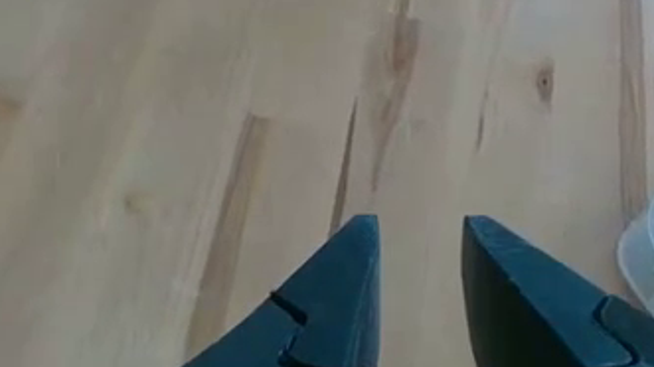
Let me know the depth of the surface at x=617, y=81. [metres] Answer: 0.285 m
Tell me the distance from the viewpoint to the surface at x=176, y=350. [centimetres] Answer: 23.4 cm
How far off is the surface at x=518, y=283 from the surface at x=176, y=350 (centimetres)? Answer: 17.8 cm
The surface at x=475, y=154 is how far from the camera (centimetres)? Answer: 26.8 cm
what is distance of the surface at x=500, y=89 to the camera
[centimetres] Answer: 28.0 cm
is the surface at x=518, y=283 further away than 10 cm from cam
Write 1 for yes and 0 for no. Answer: 0
